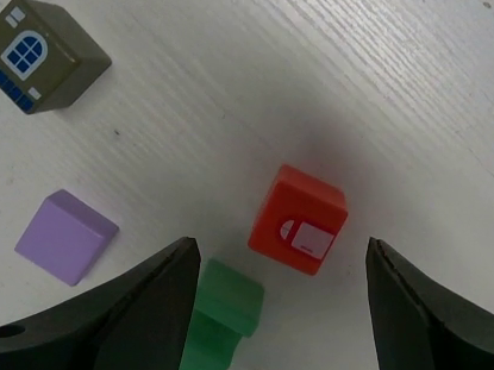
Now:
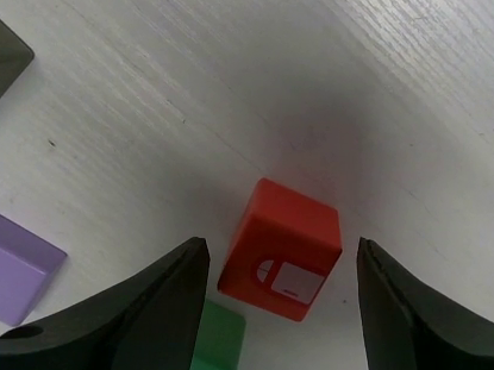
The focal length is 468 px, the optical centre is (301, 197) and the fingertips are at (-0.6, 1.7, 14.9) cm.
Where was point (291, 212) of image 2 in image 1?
[307, 185]
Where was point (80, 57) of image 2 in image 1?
[146, 65]
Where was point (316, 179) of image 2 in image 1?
[326, 166]
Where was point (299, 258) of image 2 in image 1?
[314, 219]
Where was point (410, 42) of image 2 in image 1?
[401, 58]
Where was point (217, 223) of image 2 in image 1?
[245, 201]
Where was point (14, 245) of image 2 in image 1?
[80, 215]
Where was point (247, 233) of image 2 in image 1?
[272, 199]
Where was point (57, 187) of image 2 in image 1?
[117, 170]
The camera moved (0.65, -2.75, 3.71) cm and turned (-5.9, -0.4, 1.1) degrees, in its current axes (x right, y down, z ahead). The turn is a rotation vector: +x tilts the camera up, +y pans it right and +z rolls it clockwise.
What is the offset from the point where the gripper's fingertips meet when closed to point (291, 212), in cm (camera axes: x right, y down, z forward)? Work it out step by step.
Match in image 1: (307, 185)
Lens distortion: small
With the camera's turn undone = (307, 185) rotated by (5.9, 0.4, -1.1) degrees = (310, 136)
Parallax in y = 136 − 212 = -76 px
Pixels from centre = 136 − 197 = -61 px
Depth = (focal length × move down − pixels from centre × move ahead) ÷ parallax = (468 × (-2.75) − (-61) × 3.71) ÷ (-76) = (-1287 − (-226.31)) ÷ (-76) = -1060.69 ÷ (-76) = 14.0 cm
Right of the camera = (x − centre x) × depth ÷ focal length = (291 − 301) × 14.0 ÷ 468 = -0.3 cm
Down from the camera = (y − centre y) × depth ÷ focal length = (212 − 197) × 14.0 ÷ 468 = 0.4 cm
Offset = (right, down, depth) − fingertips = (-0.3, 0.4, 14.0) − (-0.6, 1.7, 14.9) = (0.3, -1.3, -0.9) cm
Would closing now pinch that exact spot? maybe
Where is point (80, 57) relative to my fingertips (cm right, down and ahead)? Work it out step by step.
Match in image 1: (146, 65)
Lens distortion: small
With the camera's turn undone = (146, 65) rotated by (5.9, 0.4, -1.1) degrees = (141, 15)
Parallax in x = 141 − 80 = 61 px
Pixels from centre = 141 − 301 = -160 px
Depth = (focal length × move right − pixels from centre × move ahead) ÷ parallax = (468 × 0.65 − (-160) × 3.71) ÷ 61 = (304.2 − (-593.6)) ÷ 61 = 897.8 ÷ 61 = 14.7 cm
Right of the camera = (x − centre x) × depth ÷ focal length = (80 − 301) × 14.7 ÷ 468 = -6.9 cm
Down from the camera = (y − centre y) × depth ÷ focal length = (57 − 197) × 14.7 ÷ 468 = -4.4 cm
Offset = (right, down, depth) − fingertips = (-6.9, -4.4, 14.7) − (-0.6, 1.7, 14.9) = (-6.3, -6.1, -0.2) cm
Would closing now pinch that exact spot? no
